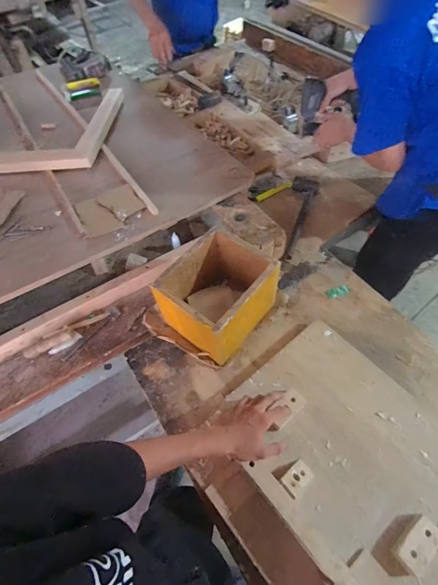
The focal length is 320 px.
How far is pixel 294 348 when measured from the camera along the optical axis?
2.331 feet

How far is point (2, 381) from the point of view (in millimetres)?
747

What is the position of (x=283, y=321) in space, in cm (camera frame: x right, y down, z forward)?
(15.6, 7.0, 77.6)

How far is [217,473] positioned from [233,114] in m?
1.252

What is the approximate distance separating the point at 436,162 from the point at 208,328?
646 millimetres

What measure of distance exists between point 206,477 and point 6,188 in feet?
3.020

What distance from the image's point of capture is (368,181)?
43.60 inches

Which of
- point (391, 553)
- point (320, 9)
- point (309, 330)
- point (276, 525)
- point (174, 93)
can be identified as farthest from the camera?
point (320, 9)

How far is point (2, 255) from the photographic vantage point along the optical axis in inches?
31.10

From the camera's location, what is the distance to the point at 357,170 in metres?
1.127

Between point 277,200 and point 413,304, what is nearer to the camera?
point 277,200

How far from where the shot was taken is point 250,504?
1.886ft

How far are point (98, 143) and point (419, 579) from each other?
50.10 inches

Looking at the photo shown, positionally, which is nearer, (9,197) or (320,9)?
(9,197)

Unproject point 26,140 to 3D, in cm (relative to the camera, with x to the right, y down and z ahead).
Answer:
(-65.7, -51.9, 109.7)

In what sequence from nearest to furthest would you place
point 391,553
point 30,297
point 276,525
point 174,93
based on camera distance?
point 391,553 < point 276,525 < point 30,297 < point 174,93

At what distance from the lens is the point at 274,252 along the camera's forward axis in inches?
33.60

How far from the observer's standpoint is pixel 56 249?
2.596ft

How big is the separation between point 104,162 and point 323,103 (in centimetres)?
72.0

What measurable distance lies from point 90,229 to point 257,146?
672 mm

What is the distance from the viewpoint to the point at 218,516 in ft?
1.811

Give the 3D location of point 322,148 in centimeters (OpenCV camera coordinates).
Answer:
(35.8, -49.8, 111.0)

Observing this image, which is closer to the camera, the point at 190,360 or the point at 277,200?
the point at 190,360
